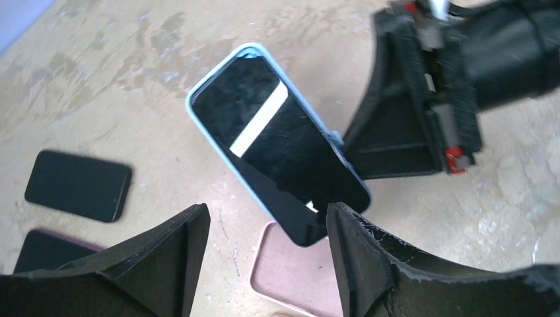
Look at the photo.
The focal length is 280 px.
1. State the lateral offset of the light blue phone case at [249, 47] with respect to the gripper tips.
Left by 1.7 cm.
2. For the blue-edged phone at [261, 125], what's the left/right correction for the gripper?
Left by 0.9 cm.
3. Is the gripper going to be short of the blue-edged phone at [261, 125] even after moving 19 cm in the direction it points? Answer yes or no.
No.
4. Tell me how much farther the gripper must advance to line up with the light blue phone case at [249, 47].
11.6 cm.
